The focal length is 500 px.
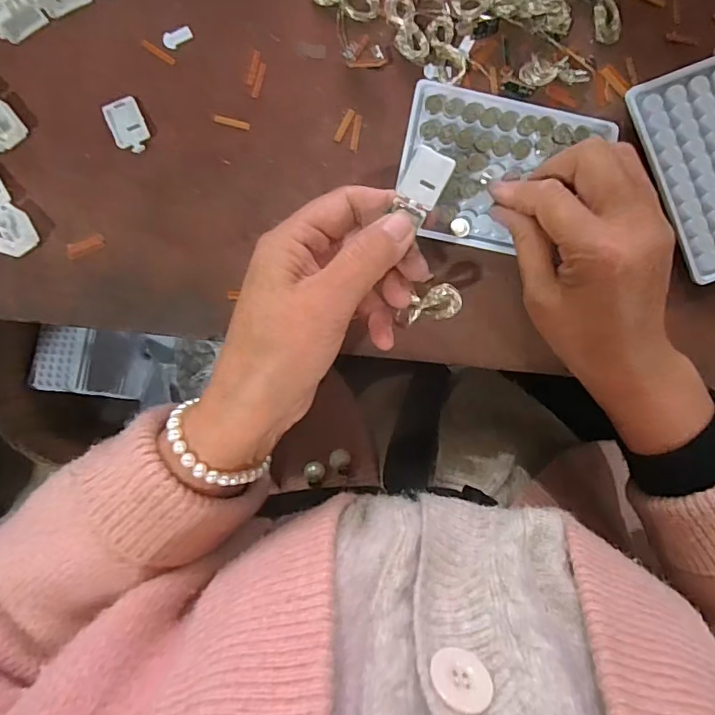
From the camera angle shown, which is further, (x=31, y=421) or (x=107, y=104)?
(x=31, y=421)

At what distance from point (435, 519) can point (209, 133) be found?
25.9cm

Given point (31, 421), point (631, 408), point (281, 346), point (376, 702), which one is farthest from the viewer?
point (31, 421)

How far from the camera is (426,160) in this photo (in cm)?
23.0

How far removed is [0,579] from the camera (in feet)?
0.861

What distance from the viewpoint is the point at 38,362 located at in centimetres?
81.5

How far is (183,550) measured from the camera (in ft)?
0.873

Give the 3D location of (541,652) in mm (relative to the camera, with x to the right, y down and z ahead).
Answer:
(74, 116, 208)

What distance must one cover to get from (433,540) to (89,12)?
0.367m

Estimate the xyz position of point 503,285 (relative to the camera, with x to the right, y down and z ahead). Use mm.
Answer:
(95, -47, 314)

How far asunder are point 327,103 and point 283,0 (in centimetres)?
6.8

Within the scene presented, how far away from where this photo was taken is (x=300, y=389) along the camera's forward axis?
239 millimetres

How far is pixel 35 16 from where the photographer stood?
29.2 cm

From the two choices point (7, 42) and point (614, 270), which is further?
point (7, 42)

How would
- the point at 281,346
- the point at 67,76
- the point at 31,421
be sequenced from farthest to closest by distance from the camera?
the point at 31,421
the point at 67,76
the point at 281,346

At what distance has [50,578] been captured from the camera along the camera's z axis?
0.837 ft

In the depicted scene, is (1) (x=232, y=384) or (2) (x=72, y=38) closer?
(1) (x=232, y=384)

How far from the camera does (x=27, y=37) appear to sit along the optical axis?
0.298m

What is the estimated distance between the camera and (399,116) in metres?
0.302

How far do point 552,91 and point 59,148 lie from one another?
0.311m

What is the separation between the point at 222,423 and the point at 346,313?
0.252 ft

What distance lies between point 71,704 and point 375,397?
0.273 m

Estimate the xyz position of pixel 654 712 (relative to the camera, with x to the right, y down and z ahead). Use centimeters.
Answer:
(11.0, 12.9, 19.2)
